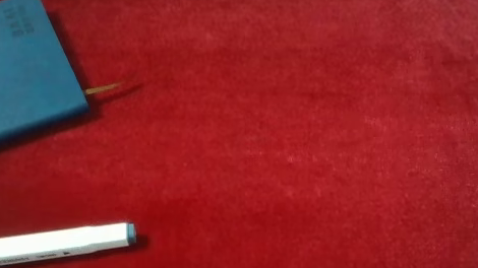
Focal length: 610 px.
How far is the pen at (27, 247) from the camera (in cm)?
42.2
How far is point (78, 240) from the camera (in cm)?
40.6
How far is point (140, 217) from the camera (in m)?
0.434
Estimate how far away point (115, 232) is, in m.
0.408
